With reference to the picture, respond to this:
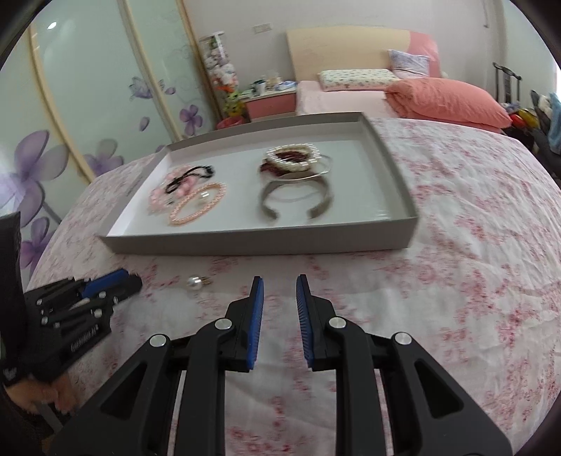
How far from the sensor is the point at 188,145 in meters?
0.32

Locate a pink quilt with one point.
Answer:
(449, 101)

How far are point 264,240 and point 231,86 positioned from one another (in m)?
2.06

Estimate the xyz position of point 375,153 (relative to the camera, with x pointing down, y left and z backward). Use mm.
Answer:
(-83, -106, -214)

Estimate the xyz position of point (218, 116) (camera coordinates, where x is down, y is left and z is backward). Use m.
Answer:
(-1.188, 0.655, -2.044)

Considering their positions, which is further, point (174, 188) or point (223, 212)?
point (174, 188)

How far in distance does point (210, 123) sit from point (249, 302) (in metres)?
2.19

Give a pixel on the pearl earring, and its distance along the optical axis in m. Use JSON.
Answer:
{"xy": [195, 282], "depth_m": 0.156}

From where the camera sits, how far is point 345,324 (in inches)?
2.91

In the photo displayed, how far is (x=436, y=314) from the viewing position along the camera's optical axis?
107mm

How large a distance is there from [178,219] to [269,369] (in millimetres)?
184

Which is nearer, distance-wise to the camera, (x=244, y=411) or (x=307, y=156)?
(x=244, y=411)

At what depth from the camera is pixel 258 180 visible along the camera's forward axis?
0.783 ft

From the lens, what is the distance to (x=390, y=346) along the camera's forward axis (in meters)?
0.06

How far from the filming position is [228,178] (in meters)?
0.26

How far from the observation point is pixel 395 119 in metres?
0.29

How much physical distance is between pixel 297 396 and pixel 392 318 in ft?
0.25

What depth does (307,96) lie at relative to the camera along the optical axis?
4.437 feet

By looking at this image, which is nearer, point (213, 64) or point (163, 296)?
point (163, 296)
